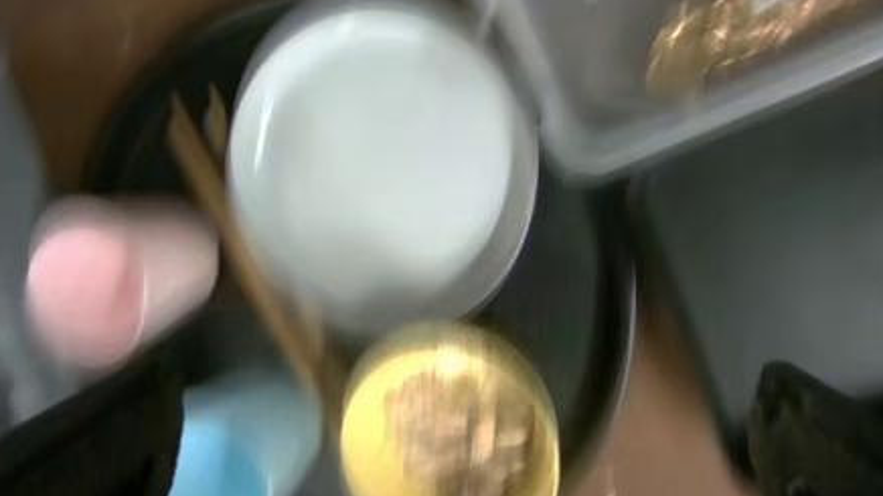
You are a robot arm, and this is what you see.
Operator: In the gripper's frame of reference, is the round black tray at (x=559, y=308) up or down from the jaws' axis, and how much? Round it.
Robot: 16 centimeters down
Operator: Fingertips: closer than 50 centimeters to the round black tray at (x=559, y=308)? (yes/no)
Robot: yes
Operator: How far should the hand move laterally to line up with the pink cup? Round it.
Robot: 18 centimeters left
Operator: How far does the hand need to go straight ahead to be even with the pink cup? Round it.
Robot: approx. 22 centimeters
